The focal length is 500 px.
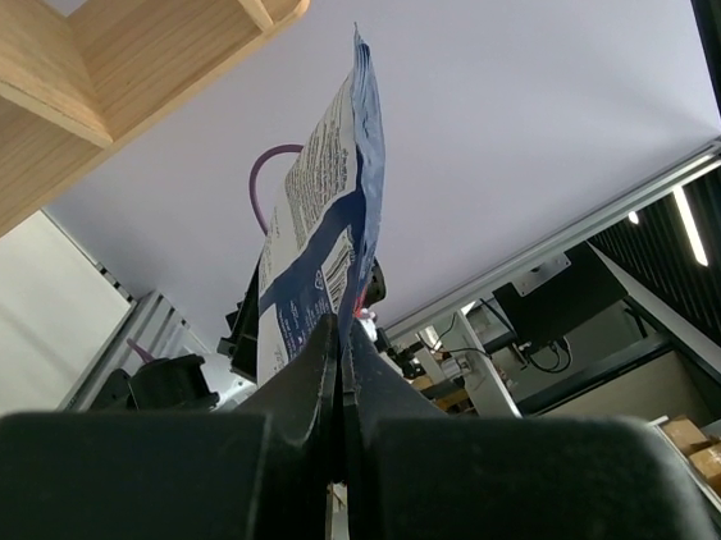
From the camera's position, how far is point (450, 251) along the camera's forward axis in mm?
846

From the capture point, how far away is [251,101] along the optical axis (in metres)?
0.713

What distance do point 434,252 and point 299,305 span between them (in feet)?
2.265

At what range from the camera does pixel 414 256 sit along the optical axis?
846 millimetres

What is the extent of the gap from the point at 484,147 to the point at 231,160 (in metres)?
0.389

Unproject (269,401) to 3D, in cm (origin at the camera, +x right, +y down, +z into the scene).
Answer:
(-1.5, 2.2, 8.3)

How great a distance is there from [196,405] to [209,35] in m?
0.389

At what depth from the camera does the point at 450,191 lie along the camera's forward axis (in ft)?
2.617

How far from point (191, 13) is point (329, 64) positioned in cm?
22.5

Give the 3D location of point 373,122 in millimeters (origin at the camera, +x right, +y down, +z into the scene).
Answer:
(4, -42, 141)

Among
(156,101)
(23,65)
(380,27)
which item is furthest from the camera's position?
(380,27)

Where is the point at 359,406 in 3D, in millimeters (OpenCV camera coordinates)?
(0, 22, 80)

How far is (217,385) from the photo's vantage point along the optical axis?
1.816 ft

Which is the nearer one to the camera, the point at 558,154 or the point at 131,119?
the point at 131,119

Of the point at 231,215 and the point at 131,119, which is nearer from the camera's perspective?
the point at 131,119

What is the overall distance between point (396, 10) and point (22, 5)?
0.442 metres

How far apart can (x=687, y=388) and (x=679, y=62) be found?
13.313ft

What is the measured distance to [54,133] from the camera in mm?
550

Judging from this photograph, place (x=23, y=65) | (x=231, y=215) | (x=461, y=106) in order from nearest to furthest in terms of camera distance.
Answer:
(x=23, y=65) < (x=461, y=106) < (x=231, y=215)

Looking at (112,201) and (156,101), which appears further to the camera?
(112,201)

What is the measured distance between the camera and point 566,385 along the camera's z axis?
174.45 inches

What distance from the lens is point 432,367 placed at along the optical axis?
1.062m

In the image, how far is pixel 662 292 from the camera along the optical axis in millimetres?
4164
